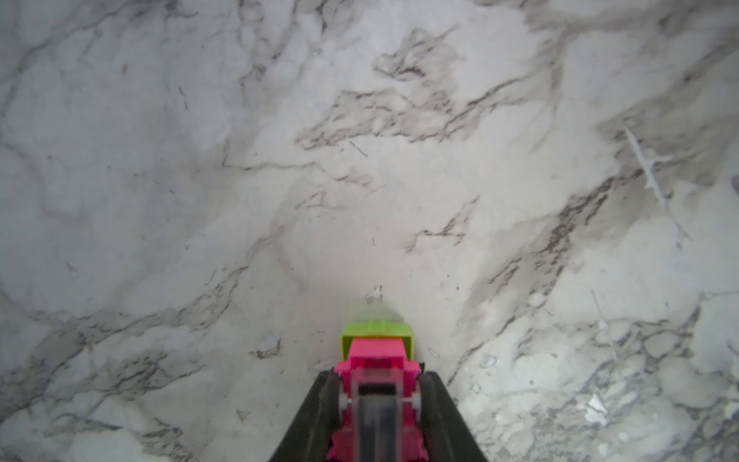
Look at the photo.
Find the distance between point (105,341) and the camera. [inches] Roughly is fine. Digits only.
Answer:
4
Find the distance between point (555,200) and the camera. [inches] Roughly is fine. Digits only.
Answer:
4
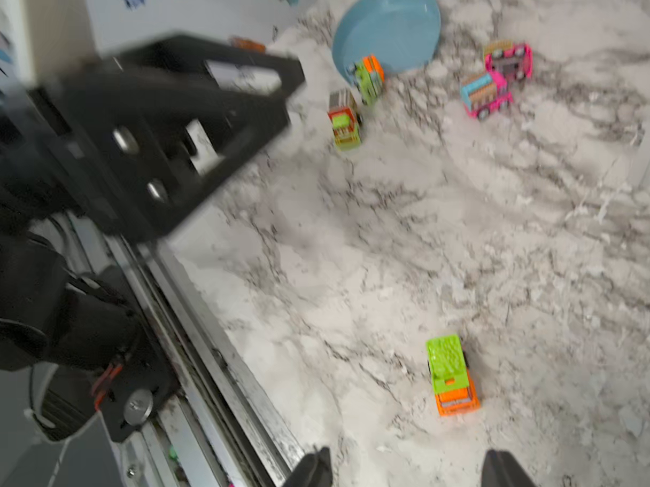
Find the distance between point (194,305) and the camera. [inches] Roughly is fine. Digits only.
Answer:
16
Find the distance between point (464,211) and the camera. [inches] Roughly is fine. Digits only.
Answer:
13
